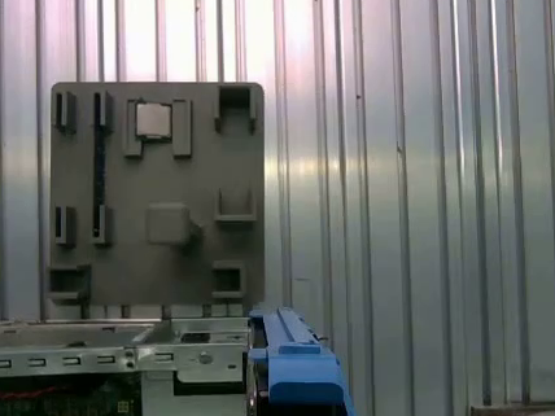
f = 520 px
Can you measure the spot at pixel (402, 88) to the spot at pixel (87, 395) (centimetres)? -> about 43.4cm
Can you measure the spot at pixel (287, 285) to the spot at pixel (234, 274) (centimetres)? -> about 6.5cm
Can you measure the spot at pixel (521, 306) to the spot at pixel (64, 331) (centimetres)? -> about 43.9cm
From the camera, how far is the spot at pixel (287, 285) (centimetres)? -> about 51.2cm
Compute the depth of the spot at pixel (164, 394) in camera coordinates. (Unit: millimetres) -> about 337mm
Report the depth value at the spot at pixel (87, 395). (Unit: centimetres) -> about 46.6cm
